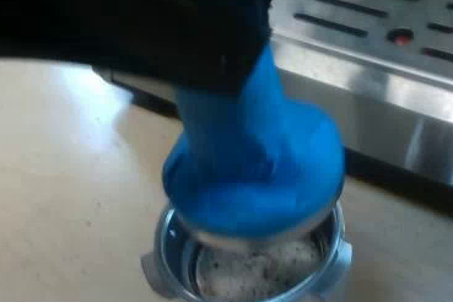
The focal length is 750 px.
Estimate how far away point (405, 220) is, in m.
0.311
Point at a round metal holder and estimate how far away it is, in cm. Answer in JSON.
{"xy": [251, 286], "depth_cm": 22.8}
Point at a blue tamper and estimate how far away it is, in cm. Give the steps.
Location: (257, 162)
Edges: (169, 197), (329, 117)
Size in pixels = sqrt((329 - 169)^2 + (197 - 117)^2) = 179 px
True size ≈ 4.9 cm
Distance from the camera = focal length * true size / size in pixels = 750 * 4.9 / 179 = 20.5 cm
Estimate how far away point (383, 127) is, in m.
0.291
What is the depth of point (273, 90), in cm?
18.4
